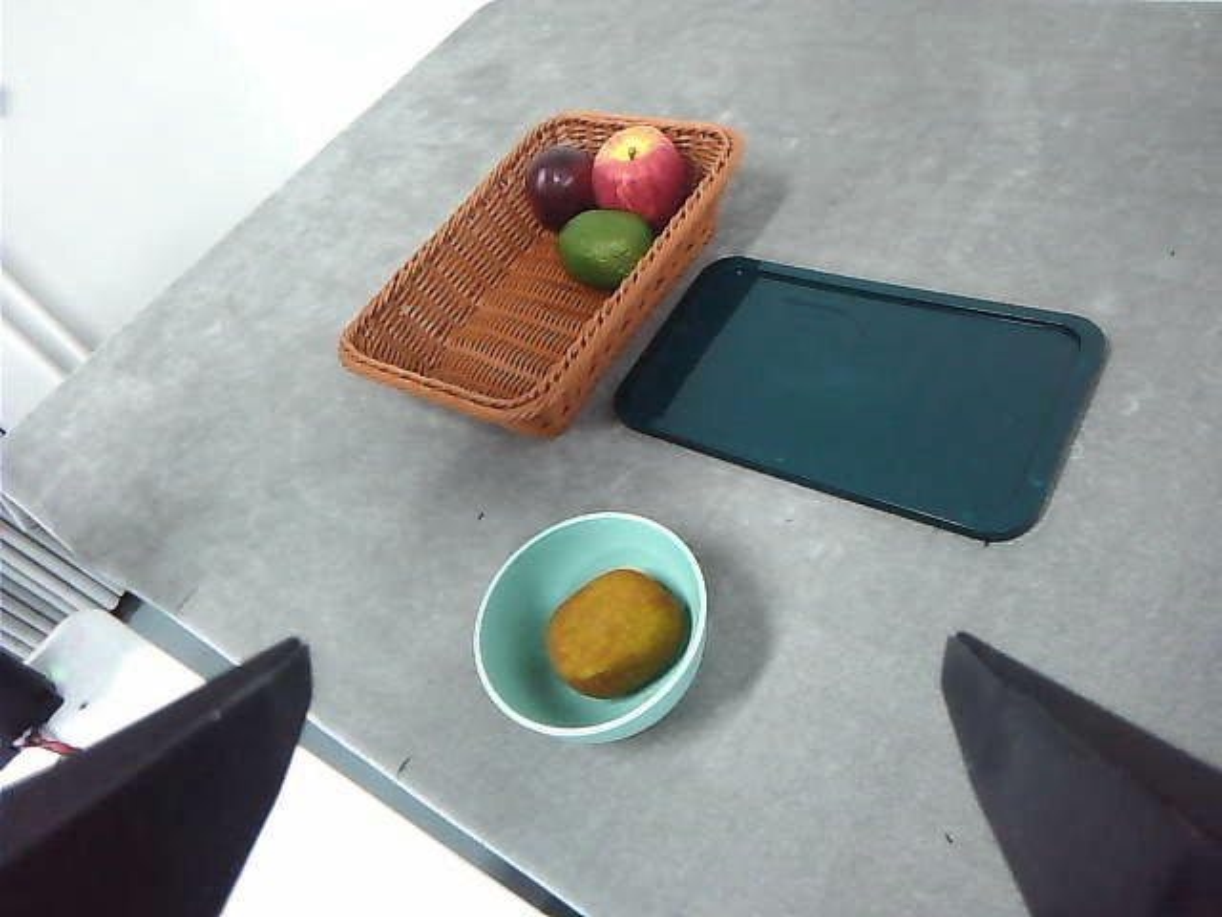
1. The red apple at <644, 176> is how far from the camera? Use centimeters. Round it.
61 cm
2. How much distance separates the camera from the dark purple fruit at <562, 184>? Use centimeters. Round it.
64 cm
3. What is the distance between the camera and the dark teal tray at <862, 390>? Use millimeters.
526 mm
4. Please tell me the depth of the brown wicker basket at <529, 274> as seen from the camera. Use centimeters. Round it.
67 cm
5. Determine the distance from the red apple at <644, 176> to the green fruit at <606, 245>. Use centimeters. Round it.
6 cm
